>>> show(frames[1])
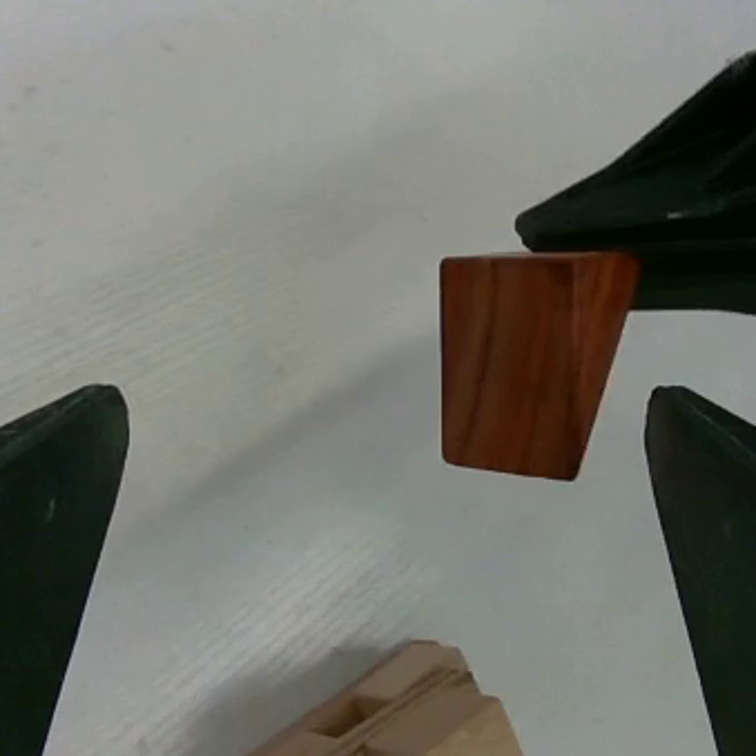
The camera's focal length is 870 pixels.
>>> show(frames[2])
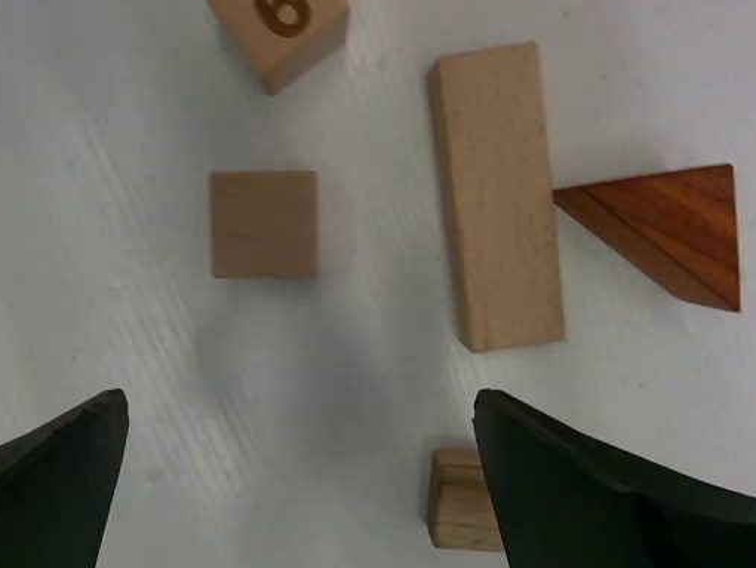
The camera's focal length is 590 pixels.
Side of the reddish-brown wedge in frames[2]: right.
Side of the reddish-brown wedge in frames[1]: right.
